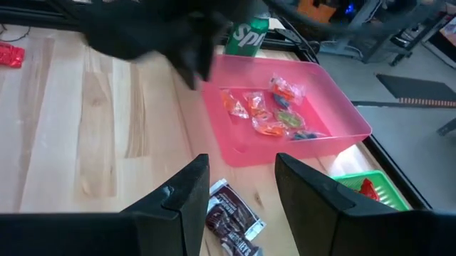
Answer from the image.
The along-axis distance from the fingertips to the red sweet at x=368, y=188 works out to 17.6 centimetres.
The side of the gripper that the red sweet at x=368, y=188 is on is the right.
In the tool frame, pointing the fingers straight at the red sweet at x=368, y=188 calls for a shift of 18.7 centimetres to the right and 13.9 centimetres down.
